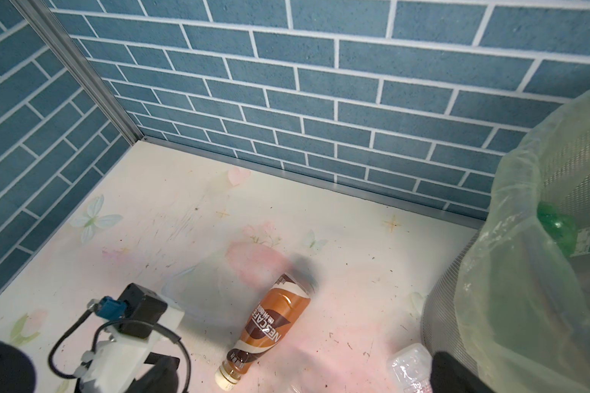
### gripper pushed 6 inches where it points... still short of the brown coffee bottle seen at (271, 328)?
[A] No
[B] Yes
B

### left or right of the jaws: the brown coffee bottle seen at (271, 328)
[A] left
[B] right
A

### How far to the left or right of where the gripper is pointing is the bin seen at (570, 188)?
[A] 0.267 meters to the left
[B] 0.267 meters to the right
B

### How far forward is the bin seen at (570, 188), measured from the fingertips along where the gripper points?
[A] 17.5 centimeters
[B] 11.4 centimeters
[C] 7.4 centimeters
A

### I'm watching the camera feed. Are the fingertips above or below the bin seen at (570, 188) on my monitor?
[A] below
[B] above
A

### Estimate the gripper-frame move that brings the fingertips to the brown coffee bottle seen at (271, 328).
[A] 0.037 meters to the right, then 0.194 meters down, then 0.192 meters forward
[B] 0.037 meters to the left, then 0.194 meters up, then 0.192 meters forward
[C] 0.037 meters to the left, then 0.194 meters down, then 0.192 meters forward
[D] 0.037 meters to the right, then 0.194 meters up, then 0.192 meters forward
C

